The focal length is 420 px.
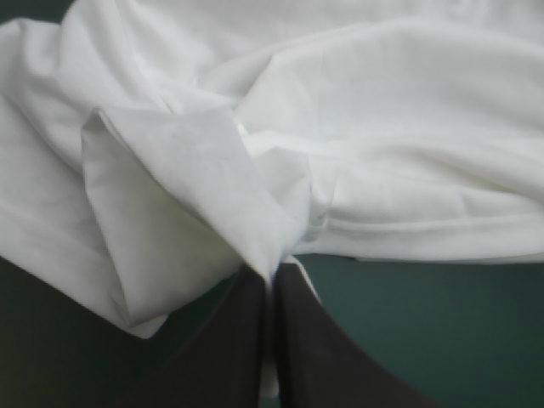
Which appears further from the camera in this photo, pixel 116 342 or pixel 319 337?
pixel 116 342

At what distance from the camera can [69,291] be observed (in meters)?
0.194

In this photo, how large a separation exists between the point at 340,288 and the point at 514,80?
155mm

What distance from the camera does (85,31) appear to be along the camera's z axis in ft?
0.702

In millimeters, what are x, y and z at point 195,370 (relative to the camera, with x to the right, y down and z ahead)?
(-12, 30, 68)

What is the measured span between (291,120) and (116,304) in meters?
0.125

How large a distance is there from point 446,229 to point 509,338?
7.3 centimetres

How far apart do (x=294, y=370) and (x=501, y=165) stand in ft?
0.654

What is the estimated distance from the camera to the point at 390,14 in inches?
9.60

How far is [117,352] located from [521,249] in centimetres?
21.1

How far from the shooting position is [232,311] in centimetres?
8.9

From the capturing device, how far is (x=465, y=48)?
0.238 metres

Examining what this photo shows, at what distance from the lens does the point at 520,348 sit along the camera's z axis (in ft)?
0.763

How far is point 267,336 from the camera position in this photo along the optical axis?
10.9 cm

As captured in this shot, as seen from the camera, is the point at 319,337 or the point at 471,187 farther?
the point at 471,187

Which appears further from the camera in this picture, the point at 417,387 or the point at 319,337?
the point at 417,387

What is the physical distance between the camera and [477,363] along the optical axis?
227 millimetres

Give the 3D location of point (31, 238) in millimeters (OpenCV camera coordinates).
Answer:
(-110, 26, 197)

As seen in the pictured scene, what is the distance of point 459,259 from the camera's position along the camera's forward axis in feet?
0.740

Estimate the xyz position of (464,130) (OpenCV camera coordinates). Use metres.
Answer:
(0.111, -0.030, 0.240)

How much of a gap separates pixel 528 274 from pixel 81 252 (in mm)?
239
